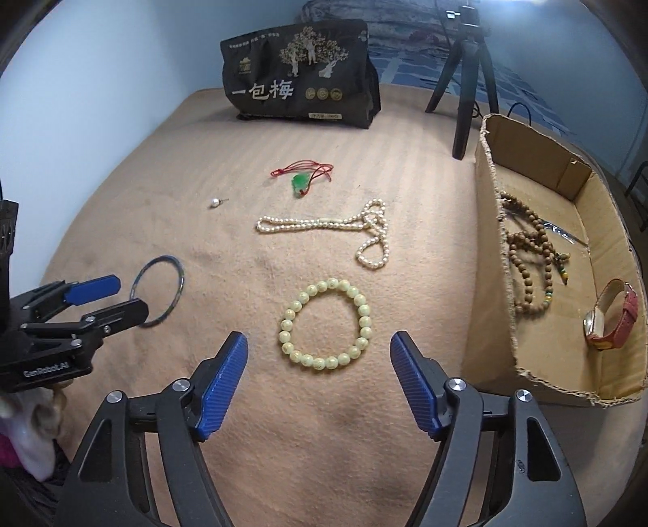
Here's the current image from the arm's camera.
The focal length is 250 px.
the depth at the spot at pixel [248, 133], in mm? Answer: Close to 311 millimeters.
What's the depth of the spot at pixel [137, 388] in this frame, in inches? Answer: Roughly 5.7 inches.
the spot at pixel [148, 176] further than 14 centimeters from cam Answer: yes
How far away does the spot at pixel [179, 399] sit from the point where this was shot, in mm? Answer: Its depth is about 64 millimeters.
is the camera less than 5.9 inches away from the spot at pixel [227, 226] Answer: no
